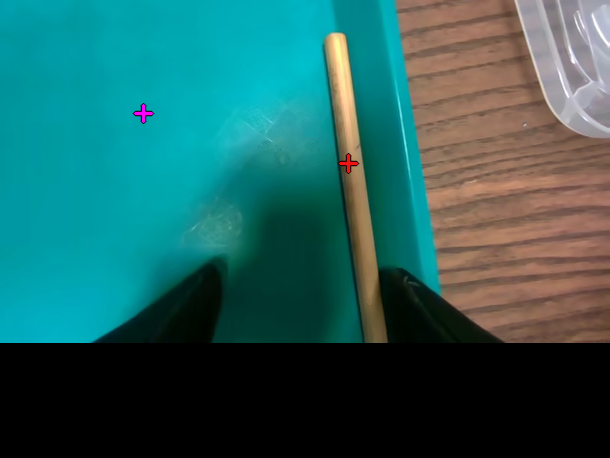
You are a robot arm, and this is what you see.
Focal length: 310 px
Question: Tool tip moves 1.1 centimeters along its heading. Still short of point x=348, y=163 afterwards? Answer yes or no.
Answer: yes

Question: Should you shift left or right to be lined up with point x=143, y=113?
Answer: left

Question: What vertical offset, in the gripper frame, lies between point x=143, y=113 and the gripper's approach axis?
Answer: up: 4.4 centimeters

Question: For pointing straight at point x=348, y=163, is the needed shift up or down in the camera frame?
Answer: up

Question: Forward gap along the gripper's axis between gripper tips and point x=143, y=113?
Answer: approx. 3.0 centimeters

